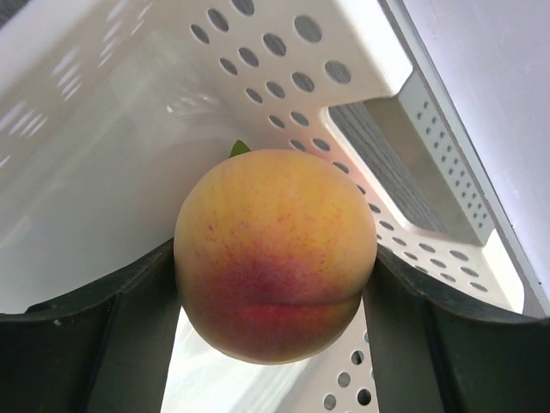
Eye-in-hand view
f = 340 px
- Quick one: depth of the spot at pixel (x=252, y=208) (centimeters)? Answer in a sentence.
- The camera sees the spot at pixel (x=252, y=208) at a depth of 10.2 centimeters.
- Quick one: depth of the spot at pixel (x=289, y=295) (centimeters)? Answer in a sentence.
- The camera sees the spot at pixel (x=289, y=295) at a depth of 10.1 centimeters.
- Quick one: depth of the spot at pixel (x=39, y=329) (centimeters)? Answer in a sentence.
- The camera sees the spot at pixel (x=39, y=329) at a depth of 5.5 centimeters.
- Quick one: depth of the spot at pixel (x=221, y=134) (centimeters)? Answer in a sentence.
- The camera sees the spot at pixel (x=221, y=134) at a depth of 15.1 centimeters.
- Quick one: depth of the spot at pixel (x=60, y=212) (centimeters)? Answer in a sentence.
- The camera sees the spot at pixel (x=60, y=212) at a depth of 12.5 centimeters.
